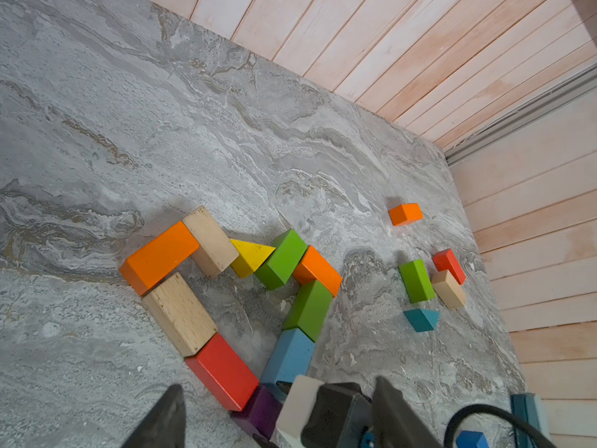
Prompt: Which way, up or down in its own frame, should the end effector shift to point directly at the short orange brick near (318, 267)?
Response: down

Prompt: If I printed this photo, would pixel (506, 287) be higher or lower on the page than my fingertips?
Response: higher

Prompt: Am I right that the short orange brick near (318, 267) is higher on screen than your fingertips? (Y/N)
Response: Y

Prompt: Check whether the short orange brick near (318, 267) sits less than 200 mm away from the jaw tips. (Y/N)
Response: N

